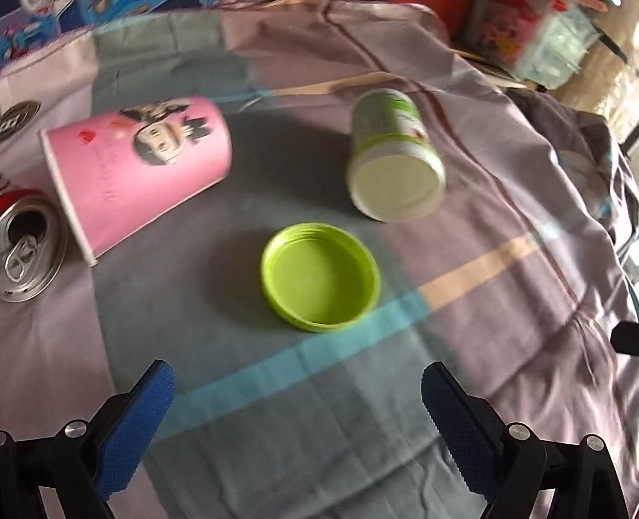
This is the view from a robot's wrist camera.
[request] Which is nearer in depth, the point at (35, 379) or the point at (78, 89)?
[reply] point at (35, 379)
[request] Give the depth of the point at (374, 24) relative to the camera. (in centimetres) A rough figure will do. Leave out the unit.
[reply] 33
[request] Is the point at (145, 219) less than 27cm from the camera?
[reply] Yes.
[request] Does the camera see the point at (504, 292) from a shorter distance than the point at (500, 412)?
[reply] No.
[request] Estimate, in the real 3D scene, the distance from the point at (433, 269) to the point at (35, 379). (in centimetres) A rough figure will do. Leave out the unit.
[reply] 22
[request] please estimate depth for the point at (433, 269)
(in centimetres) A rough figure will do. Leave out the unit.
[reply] 18
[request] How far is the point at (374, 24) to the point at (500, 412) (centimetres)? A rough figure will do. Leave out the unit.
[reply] 44
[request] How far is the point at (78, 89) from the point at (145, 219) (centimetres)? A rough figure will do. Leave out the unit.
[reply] 24
